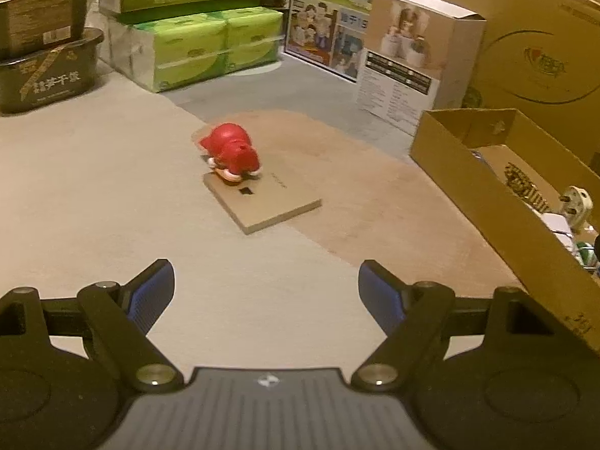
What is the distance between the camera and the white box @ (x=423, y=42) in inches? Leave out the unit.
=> 17.4
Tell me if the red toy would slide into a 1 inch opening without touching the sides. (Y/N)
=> N.
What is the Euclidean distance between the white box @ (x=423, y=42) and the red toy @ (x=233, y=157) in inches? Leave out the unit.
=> 11.5
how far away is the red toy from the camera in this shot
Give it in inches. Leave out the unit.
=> 14.2
